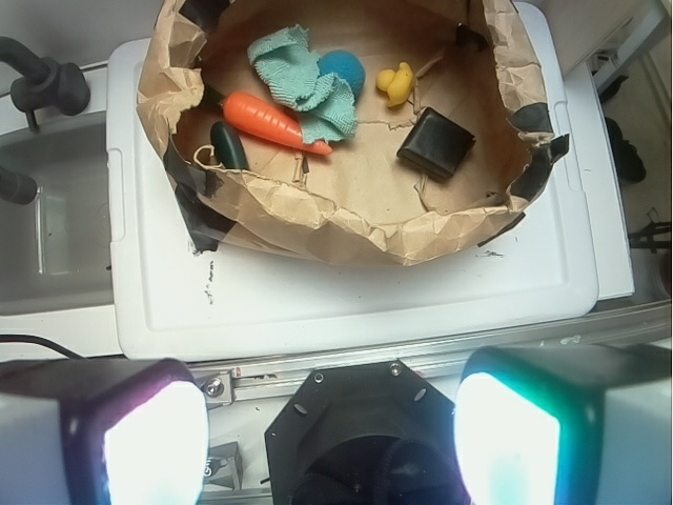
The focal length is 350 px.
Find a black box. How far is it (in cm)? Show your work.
Position in the image: (436, 144)
Edge pixels: (411, 130), (462, 162)
Apparent size = sqrt((462 - 411)**2 + (162 - 130)**2) = 60 px
Real size ~ 4.9 cm
Depth = focal length * real size / apparent size = 350 * 4.9 / 60 = 28.6 cm
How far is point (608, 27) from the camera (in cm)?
23.1
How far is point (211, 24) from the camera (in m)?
0.22
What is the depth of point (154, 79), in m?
0.20
